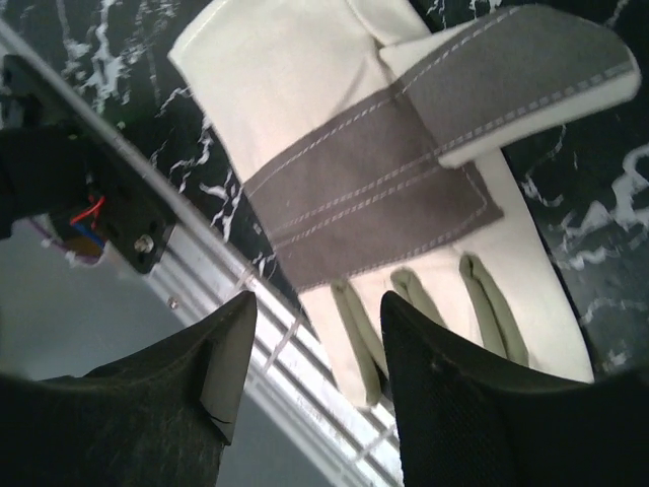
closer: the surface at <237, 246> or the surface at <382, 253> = The surface at <382, 253>
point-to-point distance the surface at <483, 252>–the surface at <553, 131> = 5.7 centimeters
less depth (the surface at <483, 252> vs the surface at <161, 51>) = The surface at <483, 252>
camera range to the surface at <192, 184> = 26.9 centimeters
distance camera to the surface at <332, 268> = 22.0 centimeters
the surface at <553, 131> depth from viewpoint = 15.9 centimeters
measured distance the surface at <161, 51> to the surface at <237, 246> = 13.0 centimeters
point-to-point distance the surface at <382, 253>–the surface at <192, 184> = 14.5 centimeters
